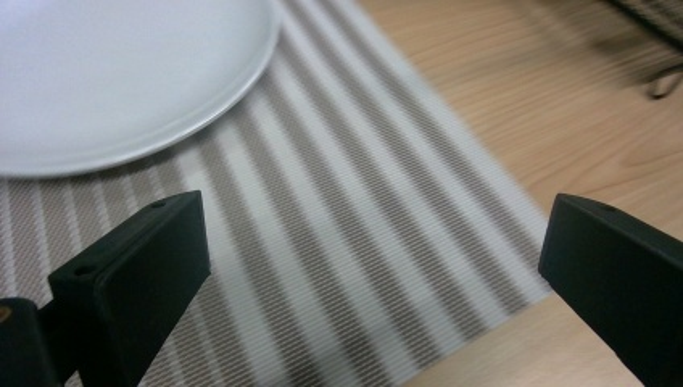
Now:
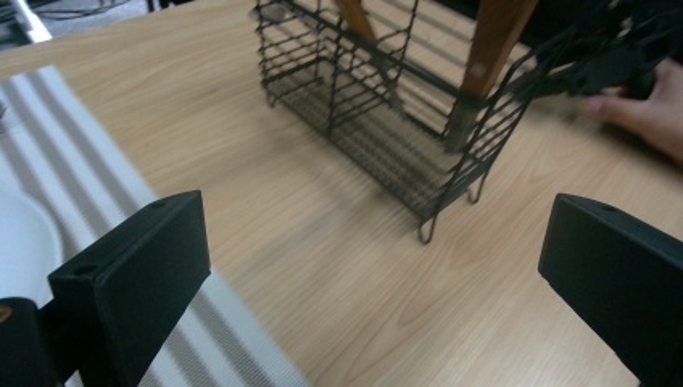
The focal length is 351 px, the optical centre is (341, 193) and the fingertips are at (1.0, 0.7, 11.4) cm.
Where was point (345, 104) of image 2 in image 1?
out of view
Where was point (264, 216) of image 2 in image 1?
[467, 37]
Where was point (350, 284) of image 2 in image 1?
[564, 115]
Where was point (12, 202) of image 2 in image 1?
out of view
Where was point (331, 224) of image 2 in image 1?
[541, 59]
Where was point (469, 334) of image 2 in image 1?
out of view
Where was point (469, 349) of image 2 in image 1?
out of view
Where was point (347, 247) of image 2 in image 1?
[560, 82]
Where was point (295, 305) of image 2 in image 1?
[504, 118]
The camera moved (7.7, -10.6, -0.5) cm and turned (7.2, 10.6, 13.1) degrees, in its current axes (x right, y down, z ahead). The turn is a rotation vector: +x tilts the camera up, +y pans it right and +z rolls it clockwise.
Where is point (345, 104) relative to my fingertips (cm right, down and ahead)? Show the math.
In image 1: out of view, so can't triangulate
Depth ≈ 35.6 cm
Right of the camera = (x − centre x) × depth / focal length = (345 − 341) × 35.6 / 351 = 0.4 cm
Down from the camera = (y − centre y) × depth / focal length = (104 − 193) × 35.6 / 351 = -9.0 cm
Offset = (right, down, depth) − fingertips = (0.4, -9.0, 35.6) − (1.0, 0.7, 11.4) = (-0.6, -9.7, 24.2) cm
If I closed now, would that point be between the fingertips? no
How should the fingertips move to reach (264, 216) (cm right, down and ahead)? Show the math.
In image 1: (467, 37)
Lens distortion: small
Without the rotation = (467, 37) rotated by (-7.2, -10.6, -13.1) degrees = (364, 77)
Shift in y = 77 − 216 = -139 px
Pixels from centre = 77 − 193 = -116 px
Depth = (focal length × move down − pixels from centre × move ahead) / shift = (351 × (-10.6) − (-116) × (-0.5)) / (-139) = (-3720.6 − 58) / (-139) = -3778.6 / (-139) = 27.2 cm
Right of the camera = (x − centre x) × depth / focal length = (264 − 341) × 27.2 / 351 = -6.0 cm
Down from the camera = (y − centre y) × depth / focal length = (216 − 193) × 27.2 / 351 = 1.8 cm
Offset = (right, down, depth) − fingertips = (-6.0, 1.8, 27.2) − (1.0, 0.7, 11.4) = (-7.0, 1.1, 15.8) cm
If I closed now, would that point be between the fingertips? no
